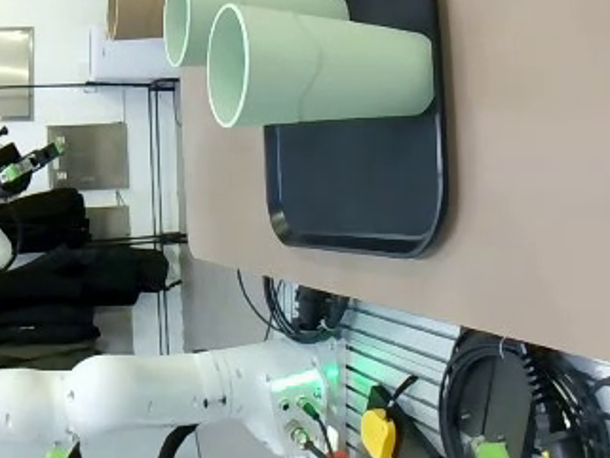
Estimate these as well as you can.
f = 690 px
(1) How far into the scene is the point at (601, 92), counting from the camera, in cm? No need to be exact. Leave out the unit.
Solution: 37
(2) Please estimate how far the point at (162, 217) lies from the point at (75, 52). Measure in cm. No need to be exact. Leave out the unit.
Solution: 119
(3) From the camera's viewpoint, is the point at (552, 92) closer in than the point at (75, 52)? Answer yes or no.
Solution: yes
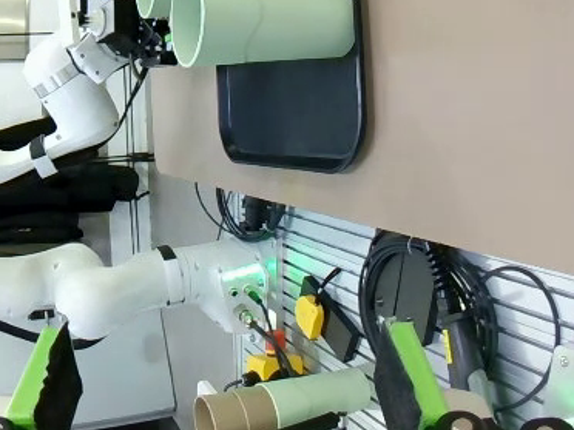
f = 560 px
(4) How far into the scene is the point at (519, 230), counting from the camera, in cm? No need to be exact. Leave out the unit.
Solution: 37
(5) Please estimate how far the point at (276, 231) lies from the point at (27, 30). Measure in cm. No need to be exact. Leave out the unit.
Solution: 348
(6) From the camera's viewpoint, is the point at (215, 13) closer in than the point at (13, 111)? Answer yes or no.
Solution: yes
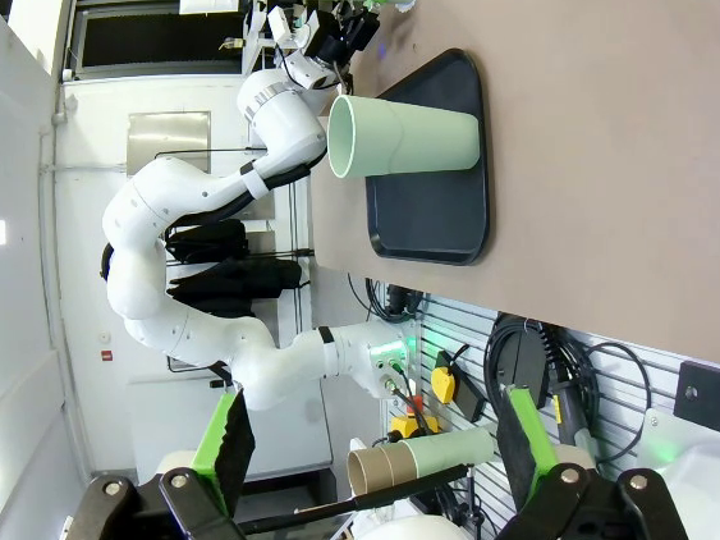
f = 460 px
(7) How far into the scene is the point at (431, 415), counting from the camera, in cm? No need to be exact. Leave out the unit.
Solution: 94
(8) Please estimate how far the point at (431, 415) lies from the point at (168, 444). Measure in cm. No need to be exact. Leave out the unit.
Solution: 390
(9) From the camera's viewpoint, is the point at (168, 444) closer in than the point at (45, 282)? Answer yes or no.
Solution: no
